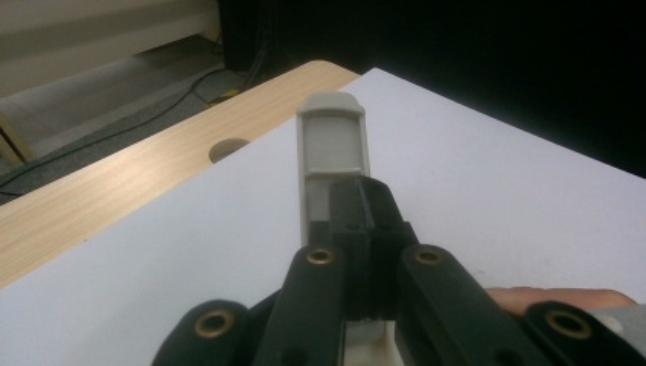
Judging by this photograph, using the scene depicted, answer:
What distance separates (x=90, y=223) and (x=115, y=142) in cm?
124.4

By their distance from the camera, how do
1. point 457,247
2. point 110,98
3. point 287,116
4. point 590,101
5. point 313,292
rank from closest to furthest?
1. point 313,292
2. point 457,247
3. point 287,116
4. point 590,101
5. point 110,98

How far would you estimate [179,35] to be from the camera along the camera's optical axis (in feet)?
4.965

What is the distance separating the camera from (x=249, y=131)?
1.269ft

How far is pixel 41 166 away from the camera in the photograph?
1204mm

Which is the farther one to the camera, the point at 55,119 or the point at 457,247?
the point at 55,119

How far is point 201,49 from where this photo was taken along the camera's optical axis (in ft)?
6.385

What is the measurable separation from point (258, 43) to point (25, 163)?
99.0cm

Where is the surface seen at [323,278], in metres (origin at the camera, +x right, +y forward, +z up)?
(0.000, 0.066, -0.019)

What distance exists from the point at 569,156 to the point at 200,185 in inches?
15.61

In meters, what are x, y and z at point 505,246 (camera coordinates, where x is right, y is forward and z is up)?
(0.152, 0.272, -0.053)

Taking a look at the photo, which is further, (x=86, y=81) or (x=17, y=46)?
(x=86, y=81)

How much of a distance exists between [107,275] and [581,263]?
36.2 centimetres

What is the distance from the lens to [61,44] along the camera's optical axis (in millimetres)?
1155

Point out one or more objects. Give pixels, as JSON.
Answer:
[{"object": "flat grey-white handle", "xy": [331, 150]}]

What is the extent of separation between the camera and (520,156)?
36.2cm

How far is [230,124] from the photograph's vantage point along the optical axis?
1.290 ft

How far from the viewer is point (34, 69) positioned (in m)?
1.125
